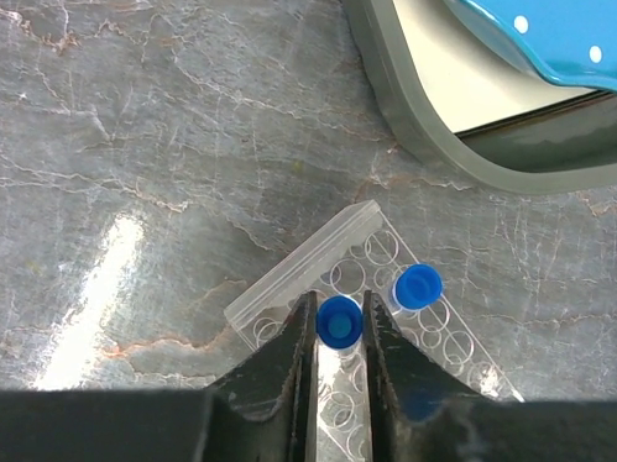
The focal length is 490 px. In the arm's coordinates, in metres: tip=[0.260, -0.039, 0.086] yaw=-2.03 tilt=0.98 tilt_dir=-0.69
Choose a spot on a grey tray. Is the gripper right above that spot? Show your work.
Grey tray: at (597, 138)
Spot straight below the gripper: (342, 307)
Gap right in the picture ≈ 0.168 m
Gap up in the picture ≈ 0.084 m
Picture right, in the arm's axes = (cos(yaw), sin(yaw)) = (cos(-2.03), sin(-2.03)) = (-0.443, -0.896)
Picture up, in the arm's axes = (-sin(yaw), cos(yaw)) = (0.896, -0.443)
Move = gap right · picture right + gap up · picture up = 0.168 · (-0.443, -0.896) + 0.084 · (0.896, -0.443) = (0.001, -0.188) m
Target = tip + move = (0.260, -0.039) + (0.001, -0.188) = (0.261, -0.227) m
Distance to move = √(0.001² + (-0.188)²) = 0.188 m
Lined up (within 0.02 m)? 0.188 ≥ 0.02, so no
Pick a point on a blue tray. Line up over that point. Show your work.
Blue tray: at (608, 19)
Spot straight below the gripper: (342, 307)
Gap right in the picture ≈ 0.136 m
Gap up in the picture ≈ 0.126 m
Picture right, in the arm's axes = (cos(yaw), sin(yaw)) = (cos(-2.03), sin(-2.03)) = (-0.443, -0.896)
Picture up, in the arm's axes = (-sin(yaw), cos(yaw)) = (0.896, -0.443)
Move = gap right · picture right + gap up · picture up = 0.136 · (-0.443, -0.896) + 0.126 · (0.896, -0.443) = (0.053, -0.178) m
Target = tip + move = (0.260, -0.039) + (0.053, -0.178) = (0.313, -0.217) m
Distance to move = √(0.053² + (-0.178)²) = 0.186 m
Lined up before moving (within 0.02 m)? 0.186 ≥ 0.02, so no
